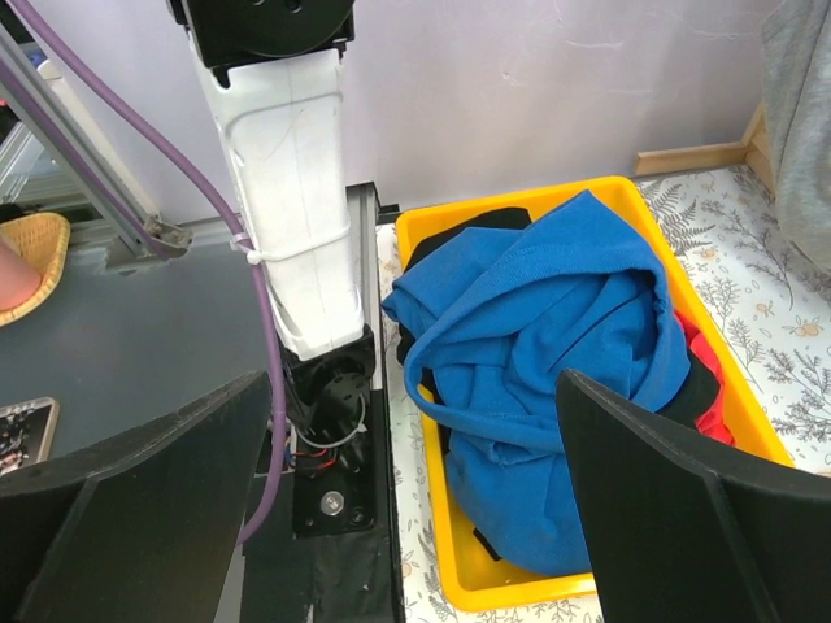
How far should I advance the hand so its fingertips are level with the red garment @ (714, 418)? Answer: 0.099 meters more.
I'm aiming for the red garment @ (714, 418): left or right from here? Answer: Confirmed: right.
